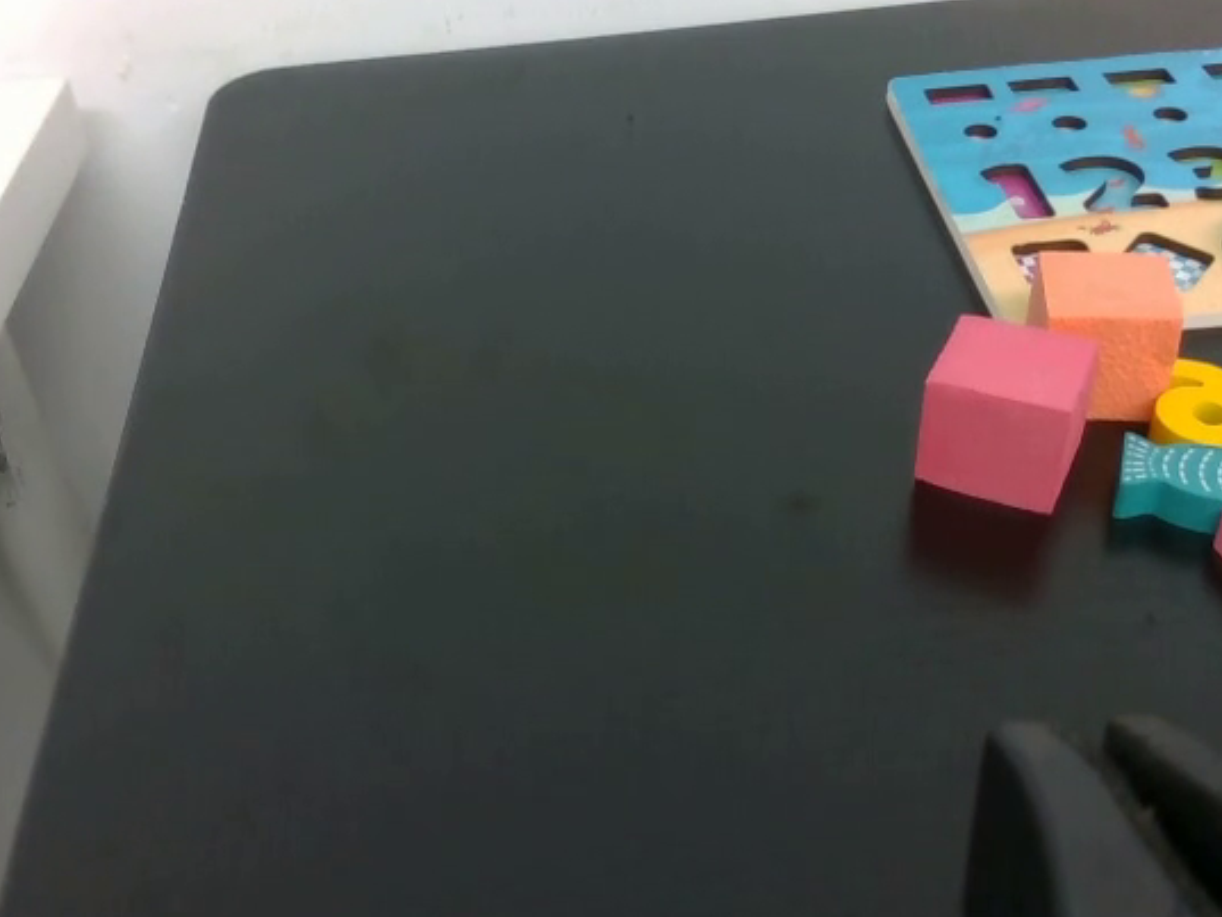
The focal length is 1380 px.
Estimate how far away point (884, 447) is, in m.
0.360
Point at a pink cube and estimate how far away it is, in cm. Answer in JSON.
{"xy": [1009, 387], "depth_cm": 32.1}
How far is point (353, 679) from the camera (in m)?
0.311
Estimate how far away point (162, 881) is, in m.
0.273
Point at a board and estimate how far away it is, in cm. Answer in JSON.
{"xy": [1125, 151], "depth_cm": 44.8}
